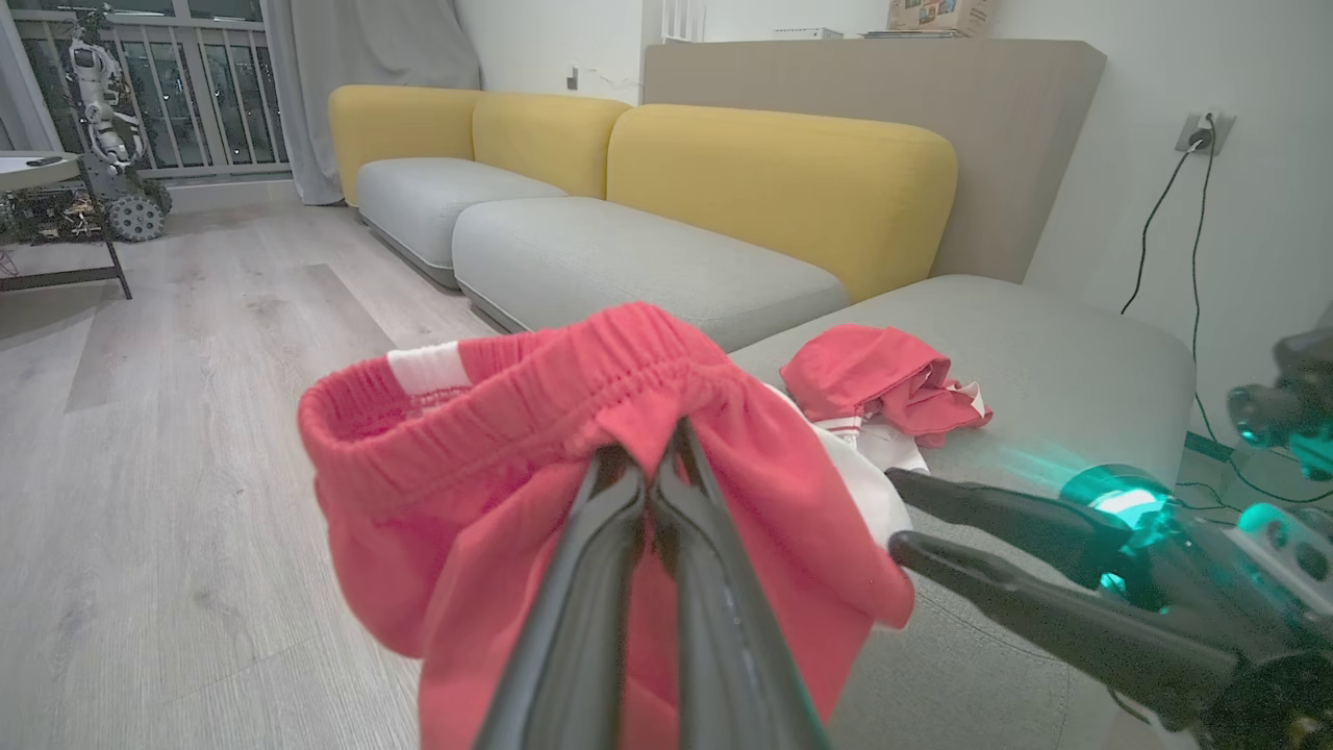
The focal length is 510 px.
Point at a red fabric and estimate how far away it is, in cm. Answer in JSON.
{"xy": [862, 371], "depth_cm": 51.9}
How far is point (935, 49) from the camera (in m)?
1.252
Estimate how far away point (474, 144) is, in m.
2.626
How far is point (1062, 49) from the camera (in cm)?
107.0
